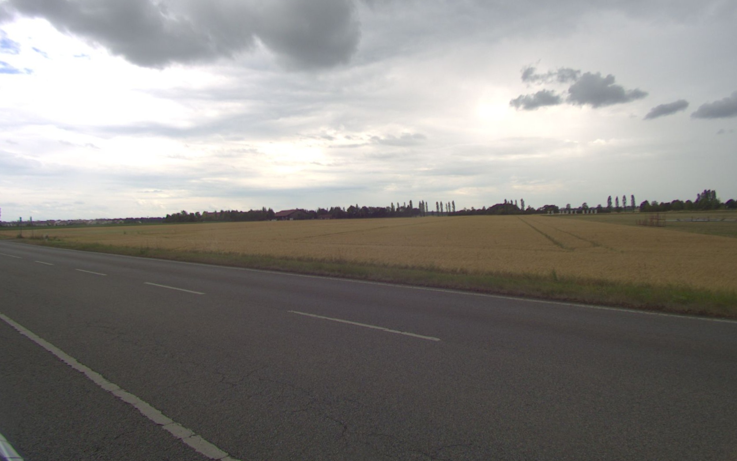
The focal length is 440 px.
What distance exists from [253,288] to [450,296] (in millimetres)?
4650

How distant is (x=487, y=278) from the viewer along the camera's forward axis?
1133cm

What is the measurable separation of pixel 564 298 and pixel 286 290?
5.87m

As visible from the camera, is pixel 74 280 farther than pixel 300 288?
Yes

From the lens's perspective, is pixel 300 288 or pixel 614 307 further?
pixel 300 288

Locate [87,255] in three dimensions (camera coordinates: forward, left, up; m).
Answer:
(24.14, 15.89, -1.38)

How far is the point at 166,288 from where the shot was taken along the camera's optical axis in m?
10.6

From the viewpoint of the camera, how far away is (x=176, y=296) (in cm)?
931

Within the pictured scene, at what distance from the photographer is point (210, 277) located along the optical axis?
12.8 m

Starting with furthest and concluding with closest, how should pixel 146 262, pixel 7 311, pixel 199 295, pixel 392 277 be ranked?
pixel 146 262
pixel 392 277
pixel 199 295
pixel 7 311

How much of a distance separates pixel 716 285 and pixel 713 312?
4.57 meters

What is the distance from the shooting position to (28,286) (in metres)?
11.0

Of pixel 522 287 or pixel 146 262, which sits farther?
pixel 146 262

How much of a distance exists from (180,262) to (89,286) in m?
8.02

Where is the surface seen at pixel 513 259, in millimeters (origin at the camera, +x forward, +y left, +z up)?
(16808, -5381, -1063)

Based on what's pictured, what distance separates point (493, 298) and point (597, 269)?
614 cm

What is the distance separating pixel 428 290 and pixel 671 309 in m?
4.46

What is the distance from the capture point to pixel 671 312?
299 inches

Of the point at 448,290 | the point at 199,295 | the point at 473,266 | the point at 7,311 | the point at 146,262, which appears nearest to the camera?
the point at 7,311

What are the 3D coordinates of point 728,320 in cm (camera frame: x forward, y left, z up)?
(693, -539, -131)

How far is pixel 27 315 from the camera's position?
23.6ft

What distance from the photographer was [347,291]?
9.88m

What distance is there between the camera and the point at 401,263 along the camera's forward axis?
16083mm
